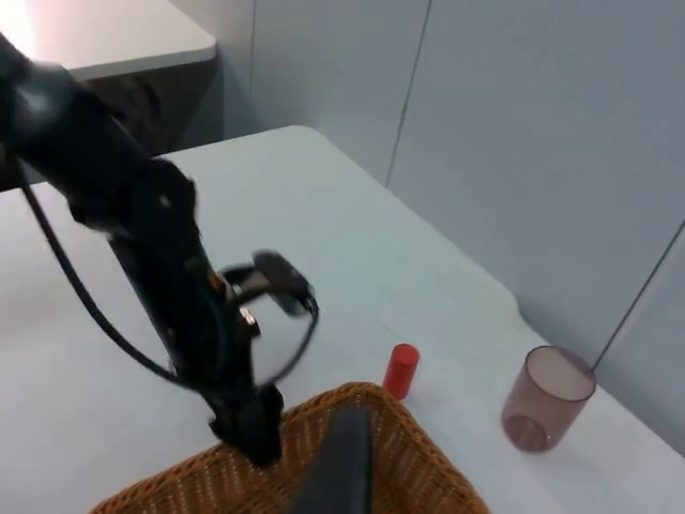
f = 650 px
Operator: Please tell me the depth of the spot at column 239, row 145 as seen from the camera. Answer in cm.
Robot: 106.1 cm.
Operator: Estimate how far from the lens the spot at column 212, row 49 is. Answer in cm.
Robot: 135.3 cm.
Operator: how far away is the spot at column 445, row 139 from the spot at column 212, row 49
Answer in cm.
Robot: 67.3 cm.
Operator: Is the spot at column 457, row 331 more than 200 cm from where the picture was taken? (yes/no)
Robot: No.
